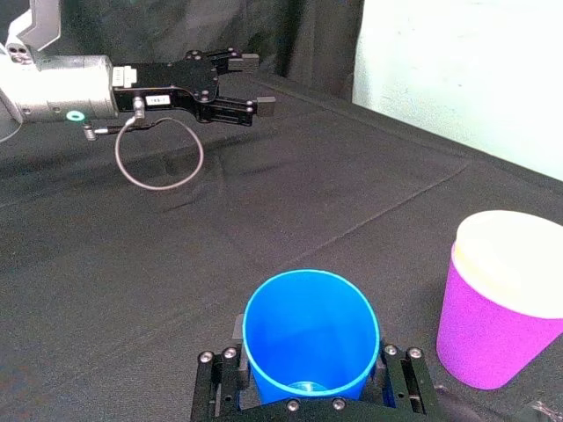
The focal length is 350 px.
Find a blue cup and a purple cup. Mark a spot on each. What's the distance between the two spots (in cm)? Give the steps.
Blue cup: pixel (310, 334), depth ≈ 18.5 cm
Purple cup: pixel (488, 338), depth ≈ 17.2 cm
Difference in the image plane ≈ 8.9 cm
Depth difference = 18.5 - 17.2 = 1.3 cm
Distance = sqrt(difference in the image plane^2 + depth difference^2) = sqrt(8.9^2 + 1.3^2) = 9.0 cm
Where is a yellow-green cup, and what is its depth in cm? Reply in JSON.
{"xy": [515, 265], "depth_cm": 16.0}
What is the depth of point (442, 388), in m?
0.21
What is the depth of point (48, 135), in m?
0.54
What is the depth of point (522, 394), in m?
0.20
